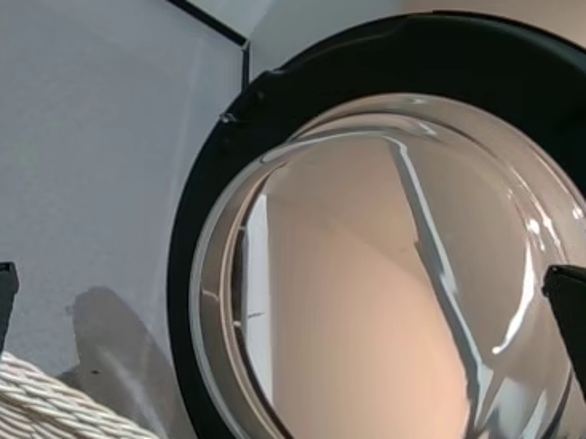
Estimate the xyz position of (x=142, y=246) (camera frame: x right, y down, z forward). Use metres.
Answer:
(-0.238, 0.043, 0.972)

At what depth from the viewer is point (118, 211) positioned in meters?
0.991

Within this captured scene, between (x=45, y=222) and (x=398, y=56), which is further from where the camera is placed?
(x=45, y=222)

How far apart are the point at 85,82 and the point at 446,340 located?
3.270 feet

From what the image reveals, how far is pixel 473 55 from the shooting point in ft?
1.271

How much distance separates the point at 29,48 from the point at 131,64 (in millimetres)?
259

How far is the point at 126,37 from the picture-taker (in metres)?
1.425

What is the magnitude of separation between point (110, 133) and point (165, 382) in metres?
0.512

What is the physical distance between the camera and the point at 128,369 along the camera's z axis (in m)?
0.792

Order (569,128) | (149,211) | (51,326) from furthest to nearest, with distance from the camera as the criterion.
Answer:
1. (149,211)
2. (51,326)
3. (569,128)

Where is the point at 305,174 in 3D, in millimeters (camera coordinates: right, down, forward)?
(8, -32, 455)

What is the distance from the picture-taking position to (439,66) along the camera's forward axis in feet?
1.311

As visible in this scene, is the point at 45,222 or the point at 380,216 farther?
the point at 45,222

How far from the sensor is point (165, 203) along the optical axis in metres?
1.088

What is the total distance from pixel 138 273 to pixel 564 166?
0.686 meters

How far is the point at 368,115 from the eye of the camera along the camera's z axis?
43.0 cm

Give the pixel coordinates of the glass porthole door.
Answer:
(409, 315)

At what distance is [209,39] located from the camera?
68.88 inches
